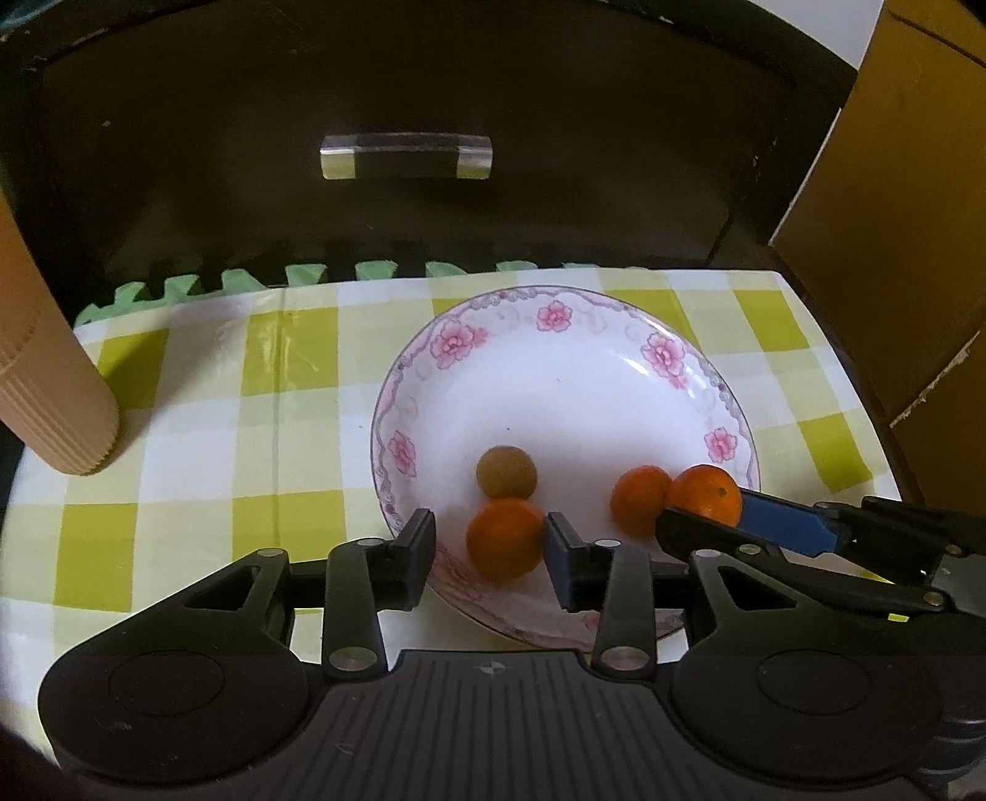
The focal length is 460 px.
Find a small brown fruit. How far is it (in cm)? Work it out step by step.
Location: (507, 473)
Edges: (476, 472), (537, 472)
Apparent span = 537 - 476 = 61 px
Physical span ~ 2.6 cm
Depth = focal length * physical span / apparent span = 460 * 2.6 / 61 = 19.6 cm
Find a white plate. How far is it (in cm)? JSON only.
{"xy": [555, 370], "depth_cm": 24.8}
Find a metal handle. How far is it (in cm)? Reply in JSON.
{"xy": [407, 158], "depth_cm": 21.1}
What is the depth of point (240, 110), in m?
0.178
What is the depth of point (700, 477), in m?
0.171
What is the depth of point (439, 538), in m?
0.186
